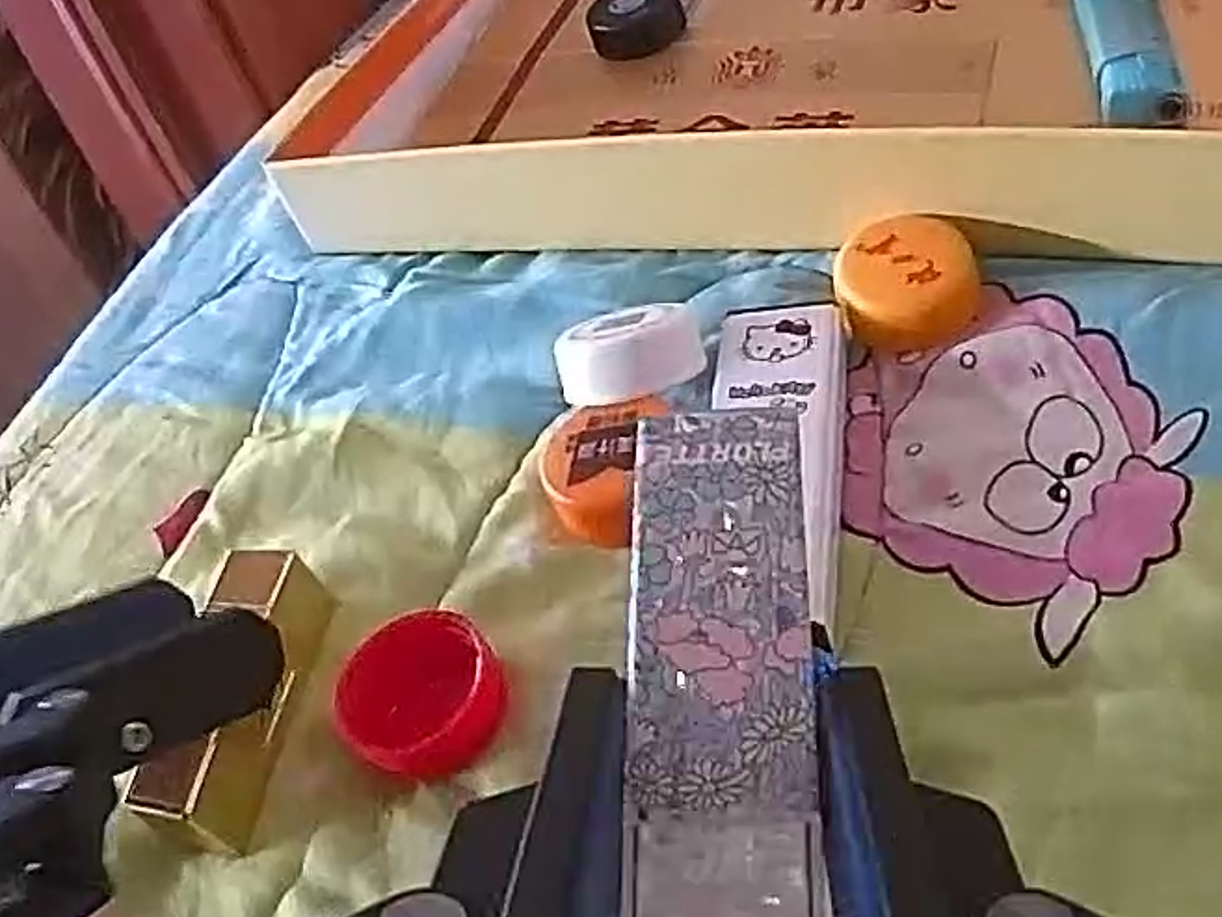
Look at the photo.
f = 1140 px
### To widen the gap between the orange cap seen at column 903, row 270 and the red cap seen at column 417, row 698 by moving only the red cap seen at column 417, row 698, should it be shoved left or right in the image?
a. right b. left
b

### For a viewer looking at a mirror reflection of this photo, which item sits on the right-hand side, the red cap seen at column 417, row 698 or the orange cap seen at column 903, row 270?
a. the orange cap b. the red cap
b

